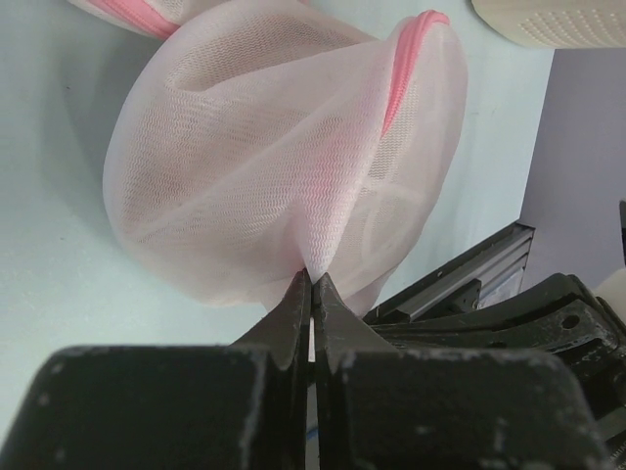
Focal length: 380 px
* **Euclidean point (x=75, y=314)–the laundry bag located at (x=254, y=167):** 13 centimetres
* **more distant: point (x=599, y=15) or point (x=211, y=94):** point (x=599, y=15)
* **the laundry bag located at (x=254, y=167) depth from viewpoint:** 14 centimetres
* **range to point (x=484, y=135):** 44 centimetres
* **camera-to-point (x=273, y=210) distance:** 13 centimetres
